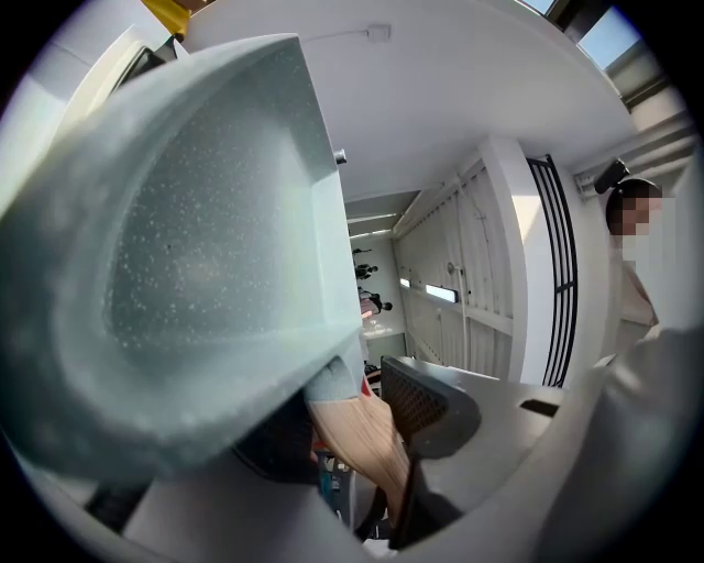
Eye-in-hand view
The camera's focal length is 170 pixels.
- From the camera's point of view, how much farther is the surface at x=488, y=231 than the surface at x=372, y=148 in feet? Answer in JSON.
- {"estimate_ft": 1.5}
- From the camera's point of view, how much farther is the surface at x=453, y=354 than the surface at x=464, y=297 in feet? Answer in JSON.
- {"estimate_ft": 2.1}
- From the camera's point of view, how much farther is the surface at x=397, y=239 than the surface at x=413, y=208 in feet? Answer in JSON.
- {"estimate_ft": 2.9}
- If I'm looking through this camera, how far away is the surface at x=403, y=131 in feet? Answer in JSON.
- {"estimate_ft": 3.4}
